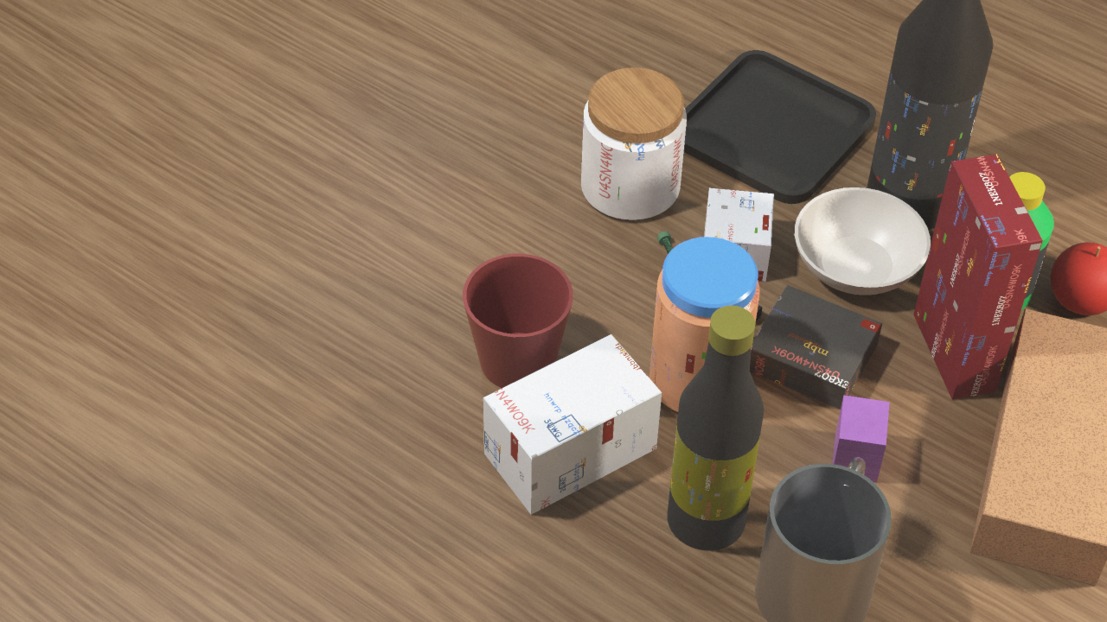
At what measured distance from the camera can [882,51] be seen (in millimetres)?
1806

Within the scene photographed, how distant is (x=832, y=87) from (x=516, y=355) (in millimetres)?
457

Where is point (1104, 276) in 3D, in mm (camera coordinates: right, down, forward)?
(447, -28, 1558)

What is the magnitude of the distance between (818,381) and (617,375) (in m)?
0.172

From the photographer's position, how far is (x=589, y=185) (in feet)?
5.412

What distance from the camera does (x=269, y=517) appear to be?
1455 mm

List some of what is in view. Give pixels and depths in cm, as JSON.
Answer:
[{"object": "bowl", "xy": [861, 240], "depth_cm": 164.4}, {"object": "block", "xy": [861, 434], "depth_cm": 145.4}]

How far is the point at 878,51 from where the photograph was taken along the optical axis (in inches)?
71.10

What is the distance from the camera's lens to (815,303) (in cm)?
156.4

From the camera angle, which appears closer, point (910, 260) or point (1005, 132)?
point (910, 260)

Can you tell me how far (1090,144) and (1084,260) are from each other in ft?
0.670

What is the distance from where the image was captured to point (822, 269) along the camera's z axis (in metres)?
1.619

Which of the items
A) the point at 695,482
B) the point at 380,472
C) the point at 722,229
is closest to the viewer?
the point at 695,482

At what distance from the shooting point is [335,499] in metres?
1.466

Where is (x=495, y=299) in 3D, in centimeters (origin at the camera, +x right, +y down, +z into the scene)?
(-4.6, -0.9, 154.1)

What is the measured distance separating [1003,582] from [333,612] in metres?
0.496

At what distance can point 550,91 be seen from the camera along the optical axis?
176.4 cm
